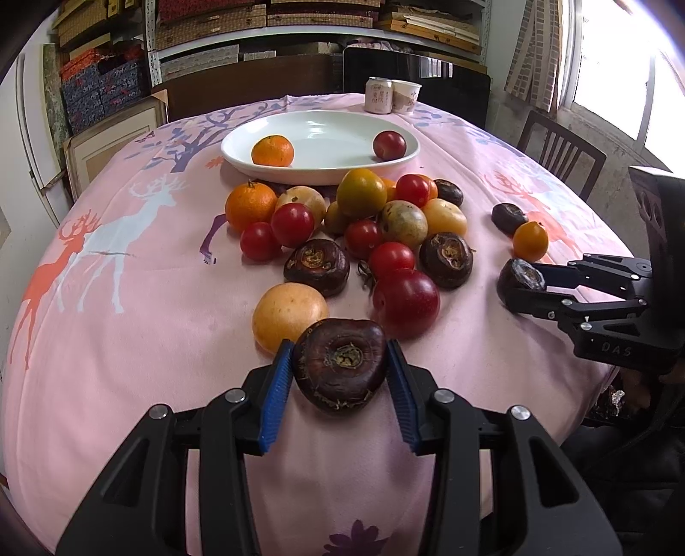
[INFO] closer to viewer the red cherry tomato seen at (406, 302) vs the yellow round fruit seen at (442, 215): the red cherry tomato
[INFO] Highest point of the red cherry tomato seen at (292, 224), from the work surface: 4 cm
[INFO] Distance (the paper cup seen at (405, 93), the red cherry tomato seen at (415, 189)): 48 cm
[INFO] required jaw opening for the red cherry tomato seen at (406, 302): 4 cm
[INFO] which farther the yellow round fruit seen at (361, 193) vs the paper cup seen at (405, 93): the paper cup
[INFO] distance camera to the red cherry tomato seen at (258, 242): 18 cm
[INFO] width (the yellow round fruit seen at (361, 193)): 3 cm
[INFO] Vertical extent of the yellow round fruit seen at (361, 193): 6 cm
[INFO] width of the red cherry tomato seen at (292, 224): 3 cm
